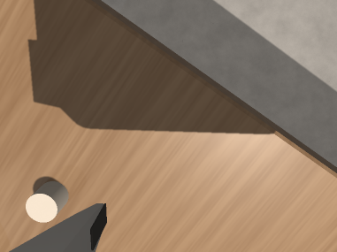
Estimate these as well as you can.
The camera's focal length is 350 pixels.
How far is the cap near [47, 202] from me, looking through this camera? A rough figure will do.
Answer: 206 millimetres
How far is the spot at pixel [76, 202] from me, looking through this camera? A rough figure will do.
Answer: 223 millimetres
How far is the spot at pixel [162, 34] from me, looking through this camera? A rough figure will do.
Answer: 993 millimetres
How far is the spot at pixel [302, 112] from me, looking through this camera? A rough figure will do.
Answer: 1005 millimetres
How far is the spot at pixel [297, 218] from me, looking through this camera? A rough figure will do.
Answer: 210 millimetres
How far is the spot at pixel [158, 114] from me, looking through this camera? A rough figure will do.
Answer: 202 millimetres
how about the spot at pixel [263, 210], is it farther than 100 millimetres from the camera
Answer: Yes
